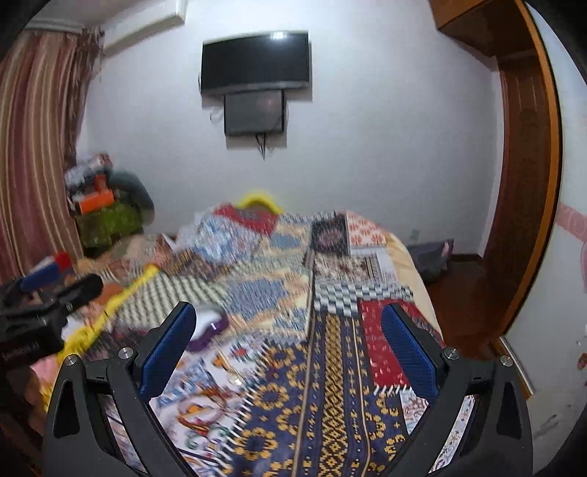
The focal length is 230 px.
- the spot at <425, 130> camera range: 49.5 in.
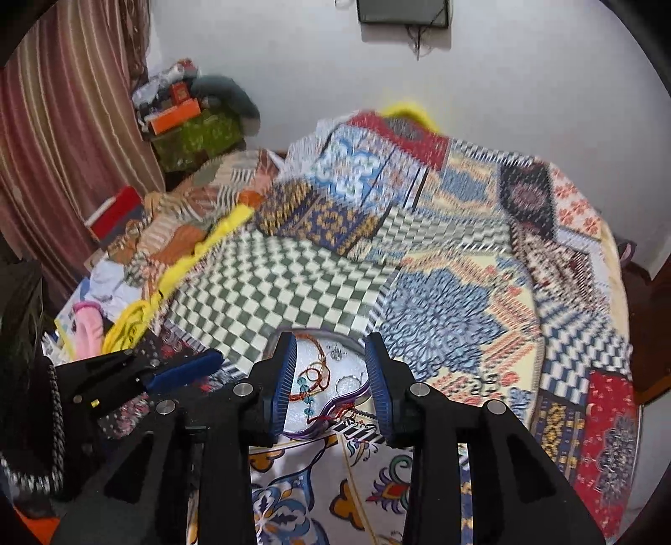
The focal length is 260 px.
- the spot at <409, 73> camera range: 34.6 in.
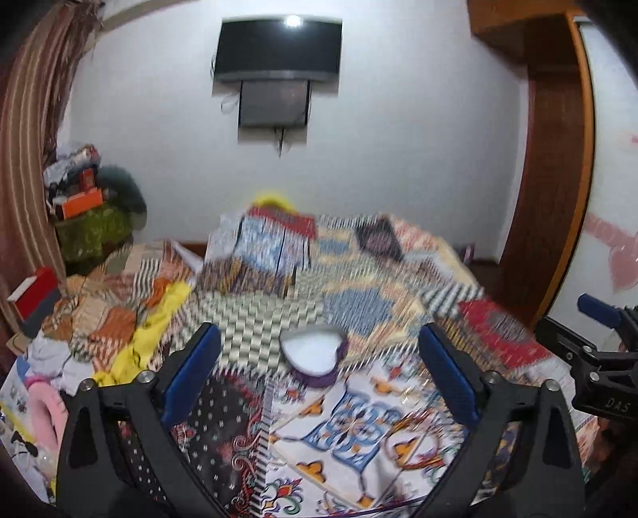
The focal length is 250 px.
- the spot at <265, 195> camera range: 57.6 in.
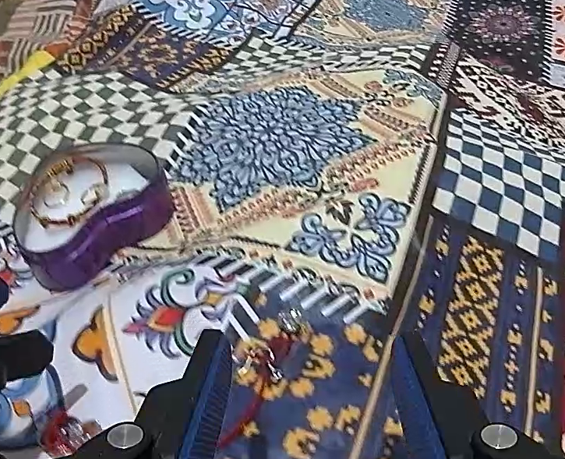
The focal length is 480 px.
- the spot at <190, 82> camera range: 17.1 in.
